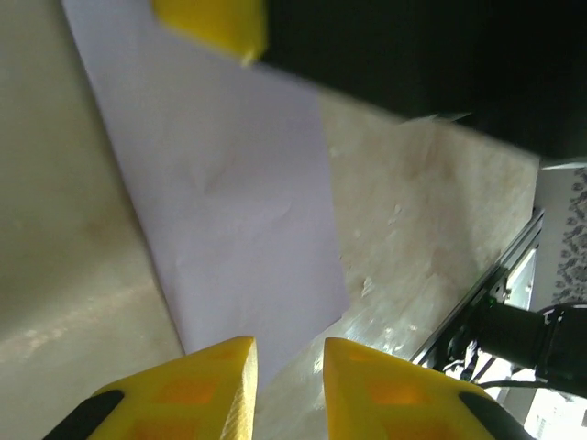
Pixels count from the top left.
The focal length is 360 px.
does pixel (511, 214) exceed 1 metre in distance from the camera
No
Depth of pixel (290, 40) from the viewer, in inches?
The camera is 2.7 inches from pixel (290, 40).
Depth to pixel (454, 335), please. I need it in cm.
36.1 centimetres or so.
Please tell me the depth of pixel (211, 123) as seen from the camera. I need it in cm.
It's about 13.5 centimetres away.
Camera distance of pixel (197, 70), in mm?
127 millimetres or so.
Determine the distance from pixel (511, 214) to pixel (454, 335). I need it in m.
That's roughly 0.208 metres.
